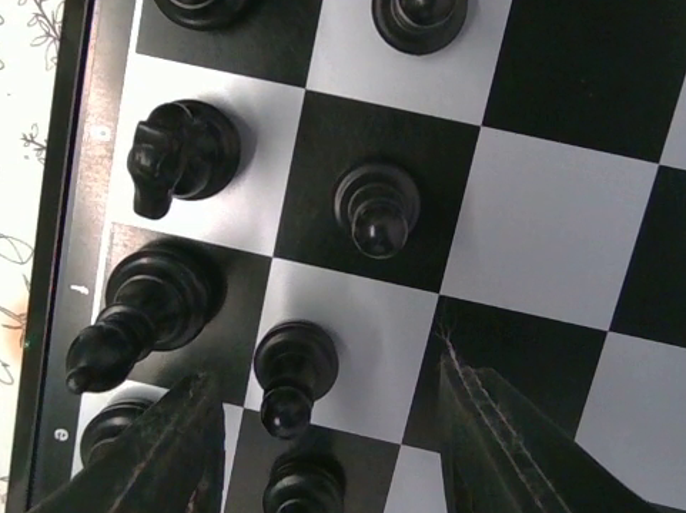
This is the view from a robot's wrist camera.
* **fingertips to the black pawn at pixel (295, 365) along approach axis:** 1.4 centimeters
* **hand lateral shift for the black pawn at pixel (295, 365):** Left 0.9 centimeters
